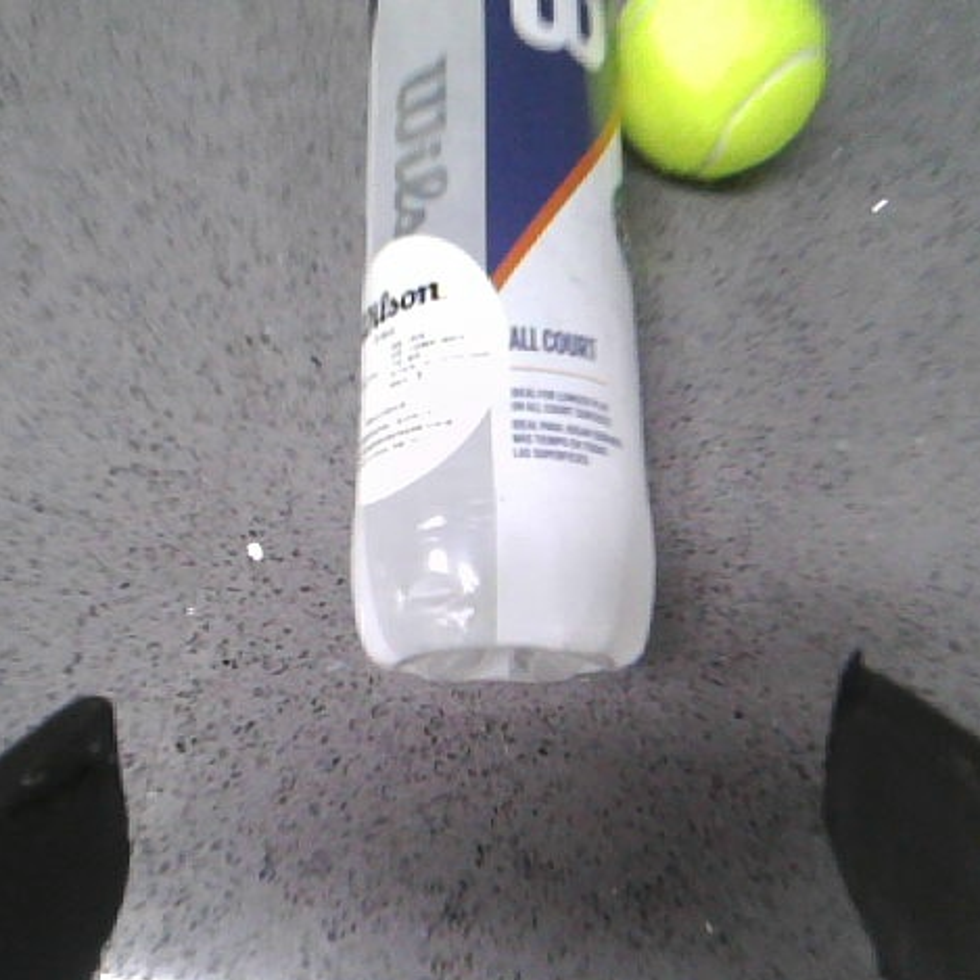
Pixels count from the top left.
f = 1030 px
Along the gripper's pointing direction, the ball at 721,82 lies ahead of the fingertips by 22.1cm.
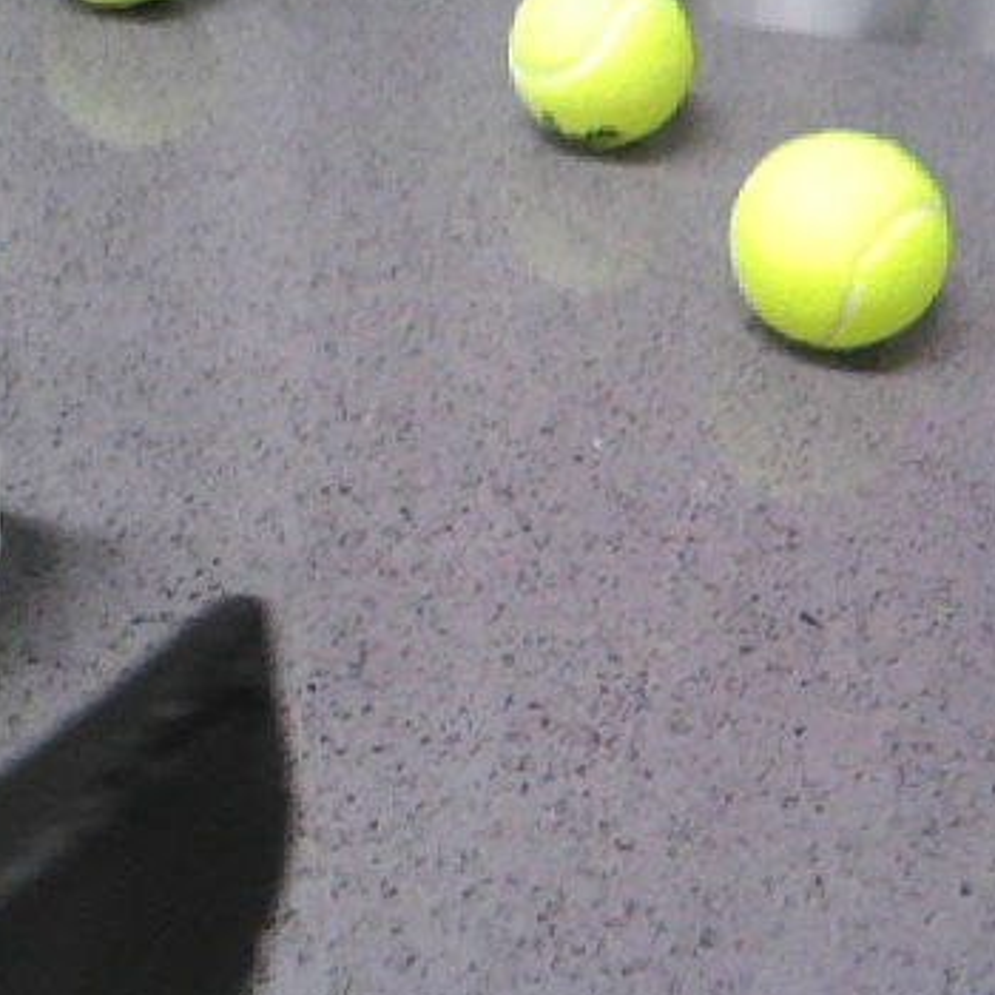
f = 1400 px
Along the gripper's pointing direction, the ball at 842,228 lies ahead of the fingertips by 28.2cm.
